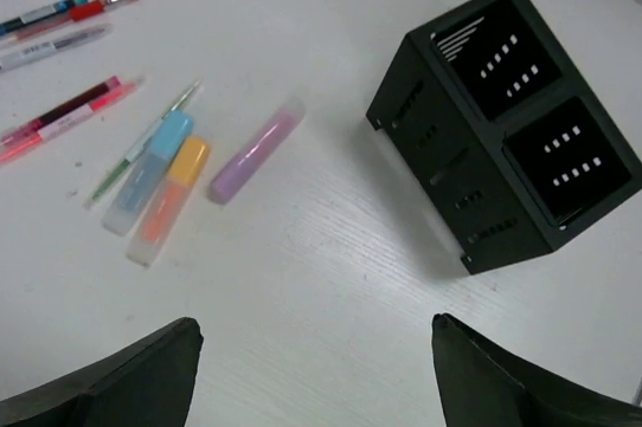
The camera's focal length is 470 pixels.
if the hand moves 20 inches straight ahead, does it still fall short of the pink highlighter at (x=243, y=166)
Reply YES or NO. NO
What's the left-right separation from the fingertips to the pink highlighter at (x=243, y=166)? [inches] left by 2.9 inches
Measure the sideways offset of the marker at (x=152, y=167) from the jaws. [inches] left by 5.9 inches
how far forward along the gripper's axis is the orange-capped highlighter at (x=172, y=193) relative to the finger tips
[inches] 8.9 inches
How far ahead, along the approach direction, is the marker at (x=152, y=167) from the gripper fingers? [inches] 9.7 inches
